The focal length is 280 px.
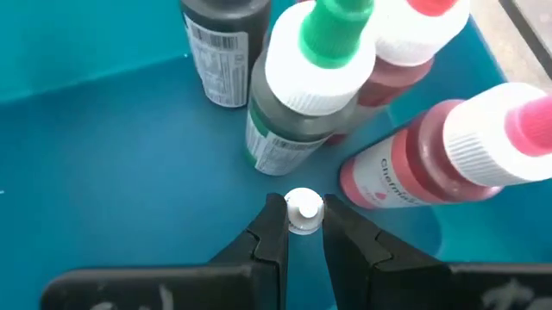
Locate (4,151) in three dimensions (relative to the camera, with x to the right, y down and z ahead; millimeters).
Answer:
(-142, -3, 144)

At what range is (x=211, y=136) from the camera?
159mm

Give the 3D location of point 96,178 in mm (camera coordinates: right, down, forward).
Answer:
(-96, 12, 147)

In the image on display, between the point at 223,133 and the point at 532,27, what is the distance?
1765 millimetres

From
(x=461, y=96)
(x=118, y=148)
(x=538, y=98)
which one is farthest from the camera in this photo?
(x=118, y=148)

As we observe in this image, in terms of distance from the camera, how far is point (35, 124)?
14.8 centimetres

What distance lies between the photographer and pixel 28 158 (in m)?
0.145

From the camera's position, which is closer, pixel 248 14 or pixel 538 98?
pixel 538 98

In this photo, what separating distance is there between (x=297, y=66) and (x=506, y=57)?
1601mm

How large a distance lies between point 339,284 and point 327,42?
2.59 inches

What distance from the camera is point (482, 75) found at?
0.119 metres

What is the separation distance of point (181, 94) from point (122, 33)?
41 mm

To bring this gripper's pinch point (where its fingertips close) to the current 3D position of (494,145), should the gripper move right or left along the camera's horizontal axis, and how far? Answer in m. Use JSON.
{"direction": "right", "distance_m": 0.045}

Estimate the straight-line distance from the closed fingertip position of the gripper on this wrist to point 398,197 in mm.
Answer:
39

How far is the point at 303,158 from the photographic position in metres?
0.120

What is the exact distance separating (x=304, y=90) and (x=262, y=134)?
0.035 meters

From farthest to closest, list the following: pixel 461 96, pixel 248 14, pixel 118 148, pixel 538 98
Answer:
pixel 118 148, pixel 461 96, pixel 248 14, pixel 538 98

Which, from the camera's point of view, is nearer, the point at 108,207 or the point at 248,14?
the point at 248,14

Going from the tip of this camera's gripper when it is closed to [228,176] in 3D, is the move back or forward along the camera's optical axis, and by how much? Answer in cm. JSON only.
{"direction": "forward", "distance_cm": 4.6}

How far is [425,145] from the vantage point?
0.089m

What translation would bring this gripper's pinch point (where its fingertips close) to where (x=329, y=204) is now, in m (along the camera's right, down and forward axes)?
(0.007, -0.002, -0.015)

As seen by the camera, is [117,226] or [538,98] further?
[117,226]

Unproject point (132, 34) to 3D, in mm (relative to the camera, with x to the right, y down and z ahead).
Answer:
(-72, -61, 139)

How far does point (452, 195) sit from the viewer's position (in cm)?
8.9

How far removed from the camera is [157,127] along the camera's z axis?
0.513 ft

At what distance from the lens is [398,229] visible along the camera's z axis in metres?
0.161
